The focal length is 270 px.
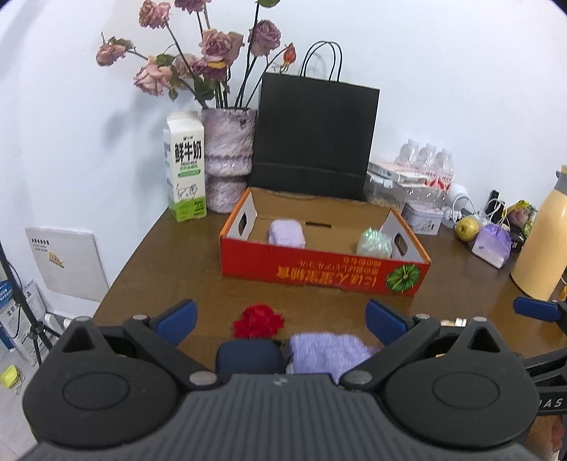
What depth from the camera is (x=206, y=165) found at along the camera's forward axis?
1.776ft

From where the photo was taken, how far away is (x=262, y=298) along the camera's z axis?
37.5cm

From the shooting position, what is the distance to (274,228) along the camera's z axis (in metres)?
0.48

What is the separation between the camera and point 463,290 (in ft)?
1.38

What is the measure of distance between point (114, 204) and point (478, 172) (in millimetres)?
1184

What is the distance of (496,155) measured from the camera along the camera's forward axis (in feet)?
2.12

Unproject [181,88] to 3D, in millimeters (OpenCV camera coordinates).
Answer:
(-196, -290, 432)

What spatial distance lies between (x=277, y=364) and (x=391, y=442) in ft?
0.76

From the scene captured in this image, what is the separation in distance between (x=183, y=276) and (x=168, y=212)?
0.827 ft

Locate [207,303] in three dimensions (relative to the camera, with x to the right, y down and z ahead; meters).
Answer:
(-0.103, 0.094, 0.350)

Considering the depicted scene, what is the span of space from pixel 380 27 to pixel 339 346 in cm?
71.9

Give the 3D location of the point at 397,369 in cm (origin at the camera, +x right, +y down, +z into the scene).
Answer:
(3.3, 3.8, 6.3)

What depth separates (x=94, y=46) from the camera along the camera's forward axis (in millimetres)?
458

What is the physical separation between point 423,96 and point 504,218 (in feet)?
1.69

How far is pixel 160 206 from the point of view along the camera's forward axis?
71.5cm

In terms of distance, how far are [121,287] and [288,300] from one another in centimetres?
26.1

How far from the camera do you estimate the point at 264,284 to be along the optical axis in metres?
0.40

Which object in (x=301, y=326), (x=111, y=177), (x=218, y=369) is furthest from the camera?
(x=111, y=177)

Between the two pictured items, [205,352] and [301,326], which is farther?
[301,326]

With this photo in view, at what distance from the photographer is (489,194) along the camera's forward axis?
0.71 meters

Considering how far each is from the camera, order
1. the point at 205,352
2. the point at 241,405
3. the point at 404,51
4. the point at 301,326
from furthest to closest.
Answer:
the point at 404,51 → the point at 301,326 → the point at 205,352 → the point at 241,405

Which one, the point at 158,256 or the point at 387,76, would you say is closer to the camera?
the point at 158,256
